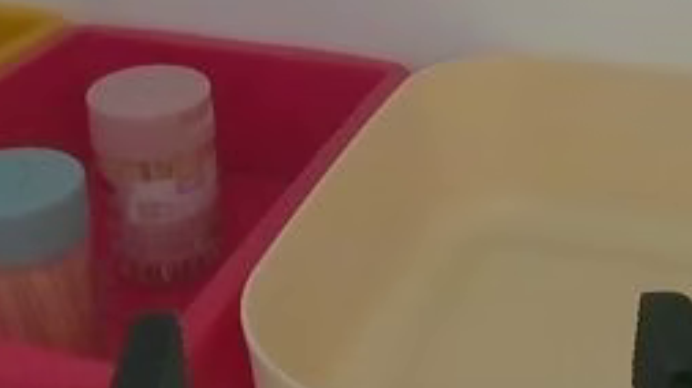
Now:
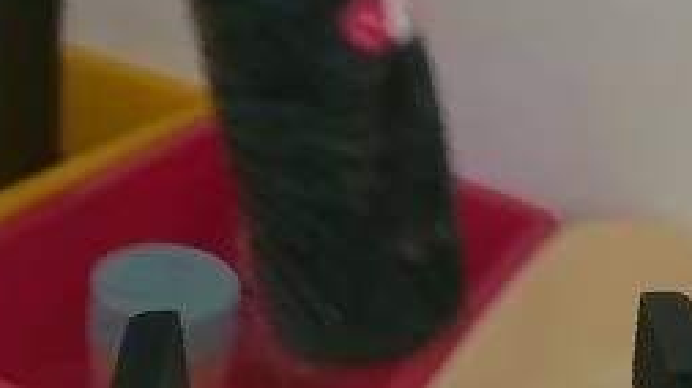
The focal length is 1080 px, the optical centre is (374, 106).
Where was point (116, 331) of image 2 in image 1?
out of view
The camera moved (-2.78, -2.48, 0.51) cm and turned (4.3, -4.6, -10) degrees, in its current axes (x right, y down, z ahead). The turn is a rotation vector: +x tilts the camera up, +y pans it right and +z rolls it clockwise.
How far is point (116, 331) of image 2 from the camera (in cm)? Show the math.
Match in image 1: out of view, so can't triangulate
Depth by eye ≈ 34.4 cm
